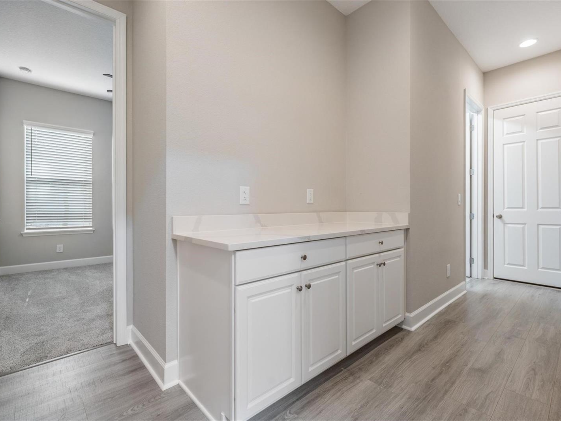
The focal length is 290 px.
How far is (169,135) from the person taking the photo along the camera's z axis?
1.62 metres

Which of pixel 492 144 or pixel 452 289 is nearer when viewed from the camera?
pixel 452 289

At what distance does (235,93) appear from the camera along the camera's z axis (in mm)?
1884

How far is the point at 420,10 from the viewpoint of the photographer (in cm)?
246

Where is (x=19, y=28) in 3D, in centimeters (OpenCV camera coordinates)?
(-265, -185, 298)

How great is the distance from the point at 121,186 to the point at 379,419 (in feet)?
6.84

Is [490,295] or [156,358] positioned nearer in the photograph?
[156,358]

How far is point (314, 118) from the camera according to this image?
2.42 m

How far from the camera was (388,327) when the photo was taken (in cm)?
216

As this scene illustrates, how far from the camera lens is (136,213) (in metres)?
2.03

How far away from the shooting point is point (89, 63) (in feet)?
12.2

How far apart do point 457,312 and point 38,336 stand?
3.48 meters

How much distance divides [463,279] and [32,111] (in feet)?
20.4

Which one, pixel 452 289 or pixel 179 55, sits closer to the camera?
pixel 179 55

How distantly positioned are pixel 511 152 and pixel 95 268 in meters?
6.13

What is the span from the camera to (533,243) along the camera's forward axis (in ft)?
11.8

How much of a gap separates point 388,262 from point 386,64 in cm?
163

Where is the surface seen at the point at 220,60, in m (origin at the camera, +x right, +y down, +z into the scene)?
(-0.37, -0.92, 1.81)

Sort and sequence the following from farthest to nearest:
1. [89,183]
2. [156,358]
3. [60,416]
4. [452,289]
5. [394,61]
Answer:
1. [89,183]
2. [452,289]
3. [394,61]
4. [156,358]
5. [60,416]

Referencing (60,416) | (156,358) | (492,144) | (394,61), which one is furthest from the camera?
(492,144)

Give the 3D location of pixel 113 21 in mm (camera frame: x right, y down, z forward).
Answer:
(-1152, -1301, 2024)

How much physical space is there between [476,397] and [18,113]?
5976mm

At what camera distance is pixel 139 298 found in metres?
1.99
